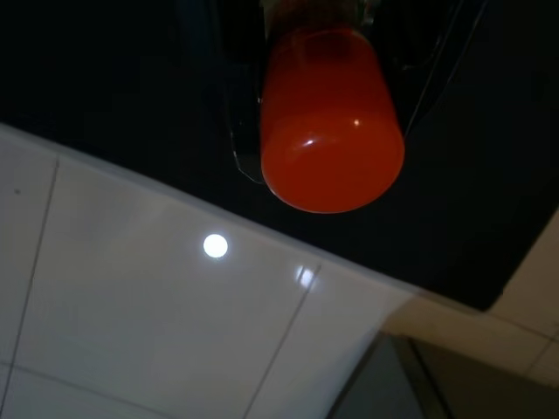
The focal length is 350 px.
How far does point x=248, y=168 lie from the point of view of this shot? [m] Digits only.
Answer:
0.082
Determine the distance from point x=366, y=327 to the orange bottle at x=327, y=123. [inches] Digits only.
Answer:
30.0
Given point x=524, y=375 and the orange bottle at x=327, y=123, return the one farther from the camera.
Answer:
point x=524, y=375
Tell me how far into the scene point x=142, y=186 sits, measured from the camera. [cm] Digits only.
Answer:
59.2
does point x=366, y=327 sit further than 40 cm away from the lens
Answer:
yes
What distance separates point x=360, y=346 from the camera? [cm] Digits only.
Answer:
77.1
